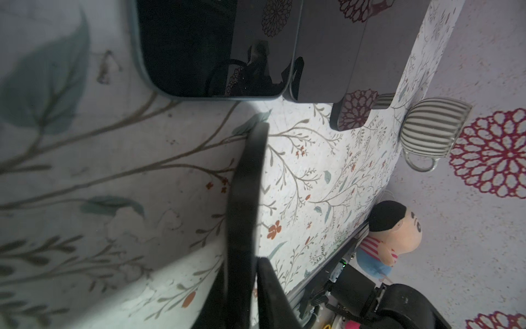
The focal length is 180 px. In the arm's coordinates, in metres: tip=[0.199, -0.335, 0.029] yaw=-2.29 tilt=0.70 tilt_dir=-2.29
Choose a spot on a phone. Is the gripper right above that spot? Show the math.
Phone: at (214, 49)
Going straight down, the gripper lands at: (217, 236)
Error right in the picture ≈ 0.001 m
Error up in the picture ≈ 0.093 m
Picture right, in the arm's axes = (cos(yaw), sin(yaw)) = (cos(-2.29), sin(-2.29)) = (-0.659, -0.752)
Picture up, in the arm's axes = (-sin(yaw), cos(yaw)) = (0.752, -0.659)
Move = error right × picture right + error up × picture up = 0.001 × (-0.659, -0.752) + 0.093 × (0.752, -0.659) = (0.069, -0.062) m
Target = tip + move = (0.199, -0.335) + (0.069, -0.062) = (0.268, -0.397) m
Distance to move = √(0.069² + (-0.062)²) = 0.093 m
Lined up (within 0.02 m)? 0.093 ≥ 0.02, so no
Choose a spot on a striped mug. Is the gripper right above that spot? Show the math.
Striped mug: at (433, 122)
Going straight down, the gripper lands at: (217, 236)
Error right in the picture ≈ 0.402 m
Error up in the picture ≈ 0.008 m
Picture right, in the arm's axes = (cos(yaw), sin(yaw)) = (cos(-2.29), sin(-2.29)) = (-0.659, -0.752)
Picture up, in the arm's axes = (-sin(yaw), cos(yaw)) = (0.752, -0.659)
Move = error right × picture right + error up × picture up = 0.402 × (-0.659, -0.752) + 0.008 × (0.752, -0.659) = (-0.259, -0.308) m
Target = tip + move = (0.199, -0.335) + (-0.259, -0.308) = (-0.060, -0.643) m
Distance to move = √((-0.259)² + (-0.308)²) = 0.402 m
Lined up (within 0.02 m)? 0.402 ≥ 0.02, so no
